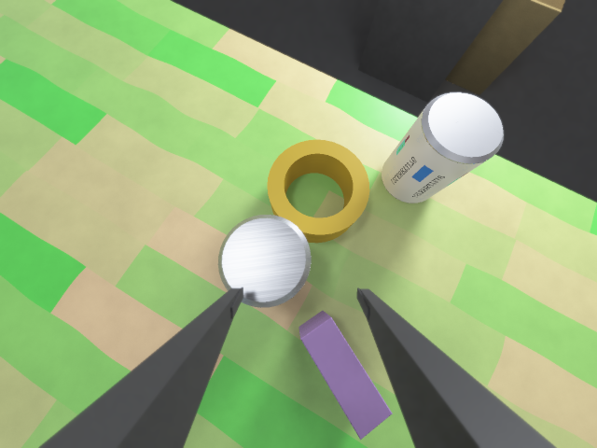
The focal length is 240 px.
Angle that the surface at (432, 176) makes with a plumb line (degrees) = 0
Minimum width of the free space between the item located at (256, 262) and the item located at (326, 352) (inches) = 1.4
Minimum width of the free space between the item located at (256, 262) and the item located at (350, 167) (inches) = 0.5
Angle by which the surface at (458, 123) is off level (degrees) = 0
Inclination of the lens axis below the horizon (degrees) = 75
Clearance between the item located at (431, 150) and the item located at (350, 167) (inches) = 1.4
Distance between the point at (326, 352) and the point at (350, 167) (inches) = 7.4
